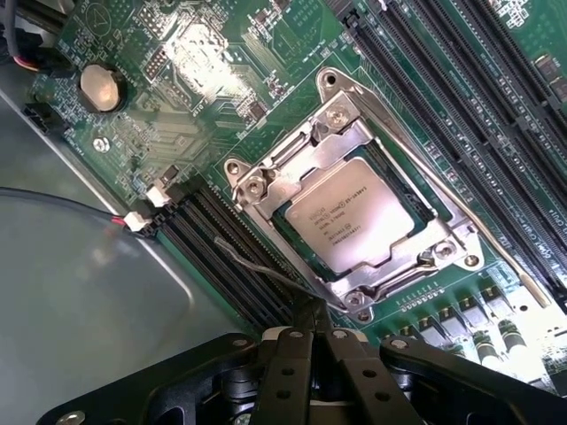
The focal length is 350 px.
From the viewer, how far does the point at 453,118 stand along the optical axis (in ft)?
0.418

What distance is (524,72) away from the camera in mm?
115

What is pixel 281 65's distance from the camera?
0.138 meters

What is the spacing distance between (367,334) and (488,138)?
0.108 metres

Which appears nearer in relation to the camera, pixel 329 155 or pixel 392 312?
pixel 329 155

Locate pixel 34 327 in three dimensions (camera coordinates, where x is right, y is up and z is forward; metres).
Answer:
(-0.090, -0.040, 0.126)

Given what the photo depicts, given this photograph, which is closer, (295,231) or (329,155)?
(329,155)

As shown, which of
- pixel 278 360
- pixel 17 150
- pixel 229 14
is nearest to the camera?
pixel 278 360

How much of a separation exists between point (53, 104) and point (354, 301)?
0.583 feet

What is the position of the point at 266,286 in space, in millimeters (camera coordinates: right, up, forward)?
(-9, -36, 179)

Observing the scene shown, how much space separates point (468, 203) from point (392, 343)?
6.8cm

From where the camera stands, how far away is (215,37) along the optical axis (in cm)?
14.0

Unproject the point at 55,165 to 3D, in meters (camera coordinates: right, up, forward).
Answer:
(-0.113, 0.026, 0.171)

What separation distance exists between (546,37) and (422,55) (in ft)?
0.126

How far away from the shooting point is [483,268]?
14.8 cm

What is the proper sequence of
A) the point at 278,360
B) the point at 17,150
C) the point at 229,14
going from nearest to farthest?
the point at 278,360
the point at 229,14
the point at 17,150

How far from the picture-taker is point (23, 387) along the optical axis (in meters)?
0.114

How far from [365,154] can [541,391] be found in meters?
0.091

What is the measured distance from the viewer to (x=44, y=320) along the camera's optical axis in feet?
0.424

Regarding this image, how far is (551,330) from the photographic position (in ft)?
0.496

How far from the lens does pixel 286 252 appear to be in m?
0.166

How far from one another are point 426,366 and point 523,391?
0.85 inches

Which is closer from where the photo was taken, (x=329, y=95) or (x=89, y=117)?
(x=329, y=95)
